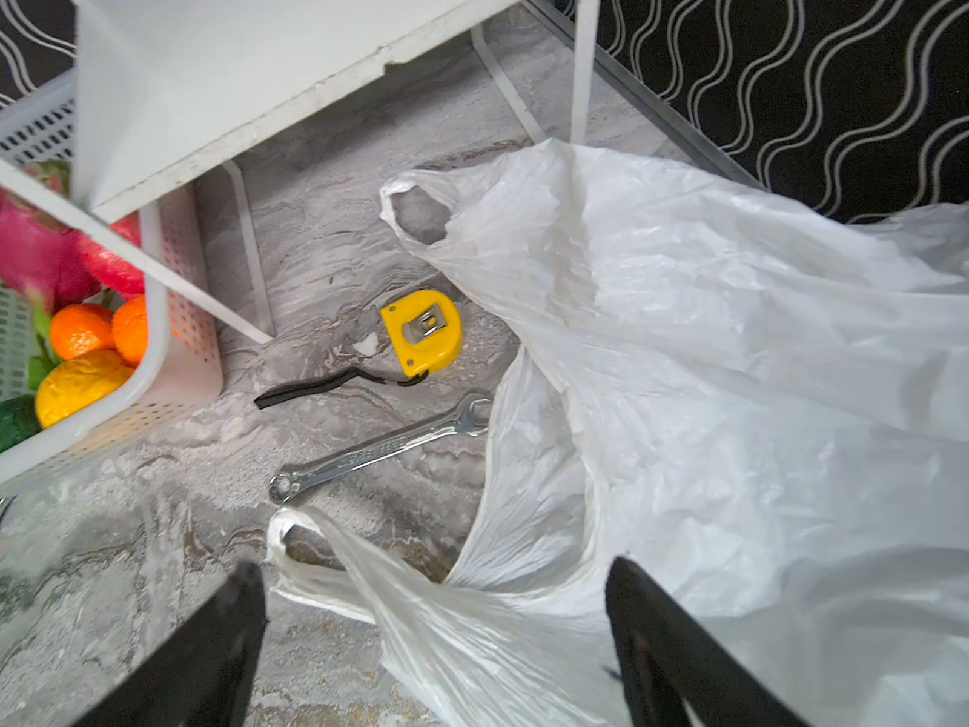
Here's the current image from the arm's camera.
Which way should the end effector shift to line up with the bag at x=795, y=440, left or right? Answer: Pretty sure it's right.
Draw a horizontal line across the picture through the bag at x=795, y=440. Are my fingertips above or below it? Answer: In the picture, the fingertips are below the bag at x=795, y=440.
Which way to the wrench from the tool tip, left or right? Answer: For the wrench, it's left.
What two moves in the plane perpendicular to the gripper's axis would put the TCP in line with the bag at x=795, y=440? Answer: Go 0.196 meters to the right and 0.051 meters down.
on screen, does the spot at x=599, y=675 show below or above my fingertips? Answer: In the picture, the spot at x=599, y=675 is below the fingertips.
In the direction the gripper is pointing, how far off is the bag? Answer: The bag is 0.112 meters ahead.
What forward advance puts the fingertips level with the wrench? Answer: That'd be 0.163 meters.
